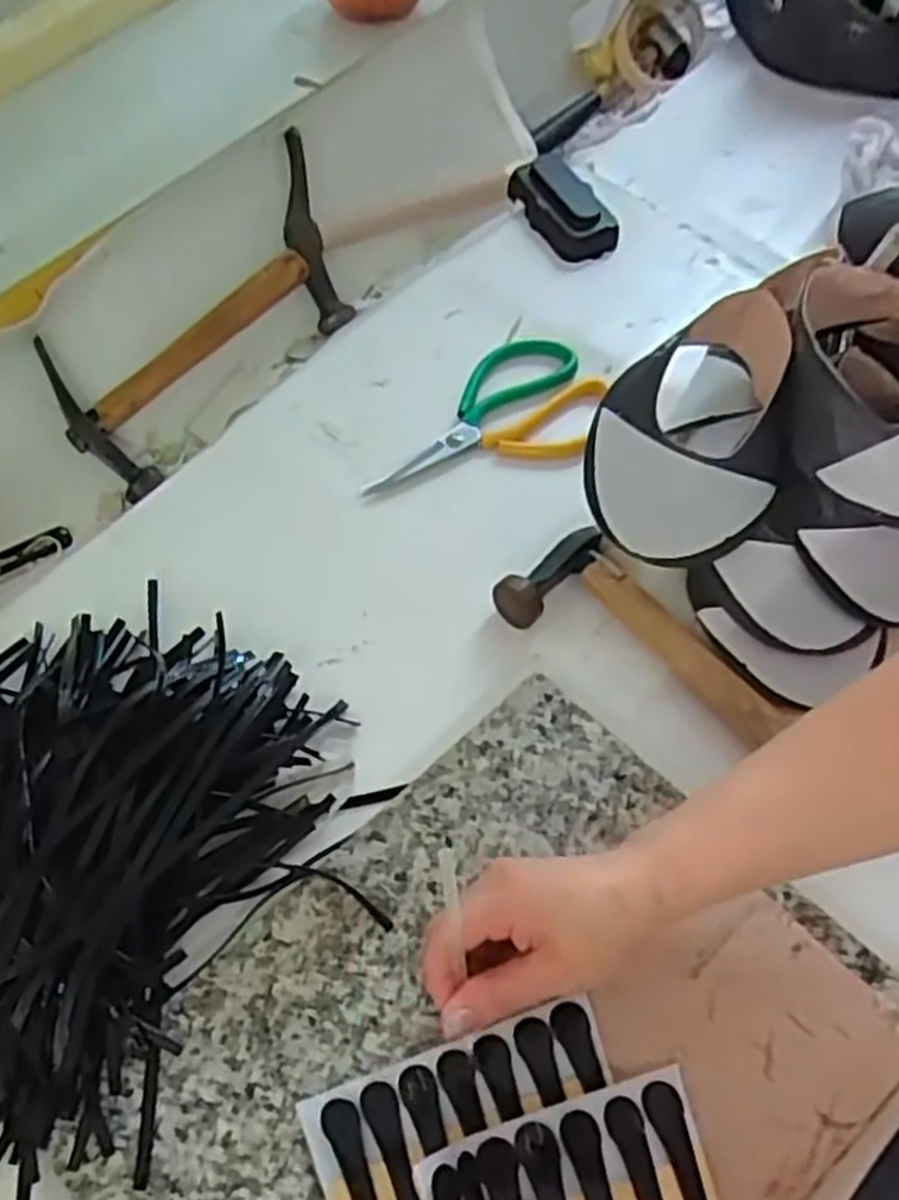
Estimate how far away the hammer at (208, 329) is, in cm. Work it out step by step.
Edge pixels: (65, 437), (318, 228)
True span parallel to the image plane ≈ 25.5 cm
Span in the image = √((318 - 65)² + (437 - 228)²) = 328 px
Focal length ≈ 890 px
Distance from the camera = focal length × true span / span in the image = 890 × 25.5 / 328 = 69.2 cm
